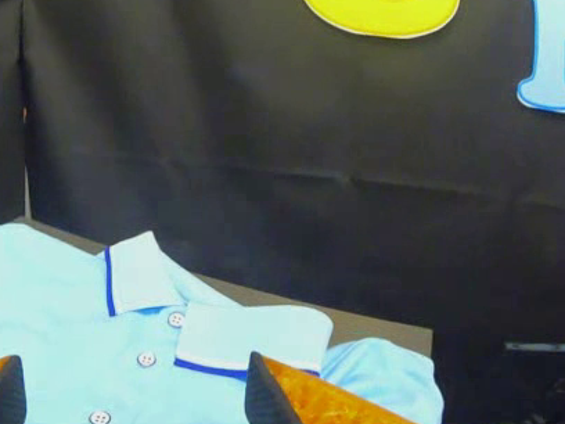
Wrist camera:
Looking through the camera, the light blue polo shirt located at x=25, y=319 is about two hundred twenty-eight millimetres away.
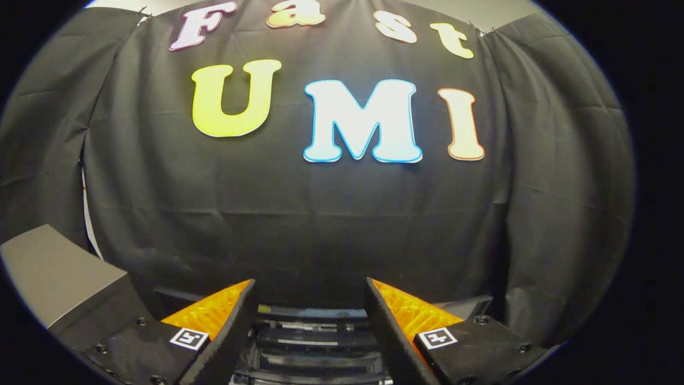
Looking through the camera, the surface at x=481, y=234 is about seven hundred two millimetres away.
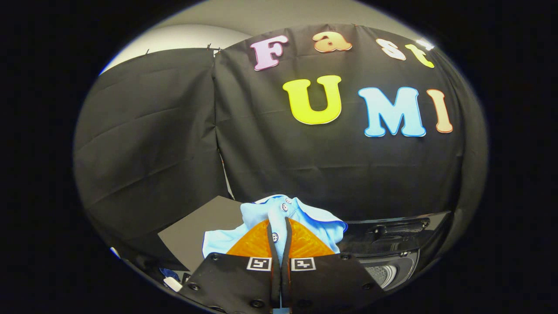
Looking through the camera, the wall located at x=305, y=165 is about eight hundred thirty millimetres away.
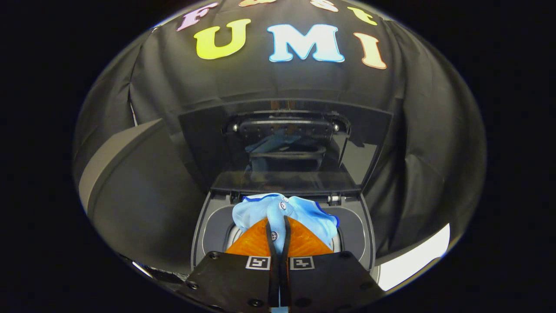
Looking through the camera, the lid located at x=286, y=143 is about two hundred fourteen millimetres away.
